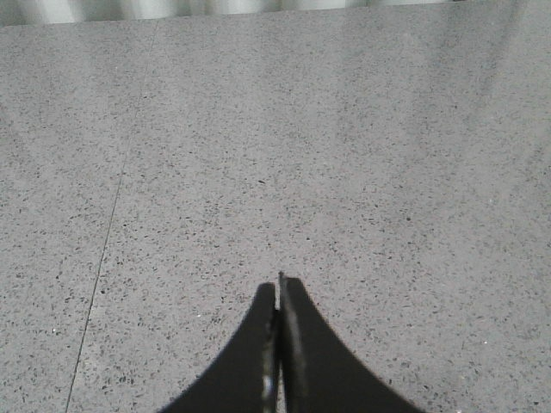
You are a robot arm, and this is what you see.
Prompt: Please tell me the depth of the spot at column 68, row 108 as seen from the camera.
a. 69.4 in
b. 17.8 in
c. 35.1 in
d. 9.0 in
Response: b

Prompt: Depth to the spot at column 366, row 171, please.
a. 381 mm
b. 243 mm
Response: a

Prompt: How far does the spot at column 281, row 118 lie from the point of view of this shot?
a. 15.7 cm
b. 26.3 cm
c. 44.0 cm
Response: c

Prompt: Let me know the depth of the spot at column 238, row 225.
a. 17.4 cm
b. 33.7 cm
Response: b

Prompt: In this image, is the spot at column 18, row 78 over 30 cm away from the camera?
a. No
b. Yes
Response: b

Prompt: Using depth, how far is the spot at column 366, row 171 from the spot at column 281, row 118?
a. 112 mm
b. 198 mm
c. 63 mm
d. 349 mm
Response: a

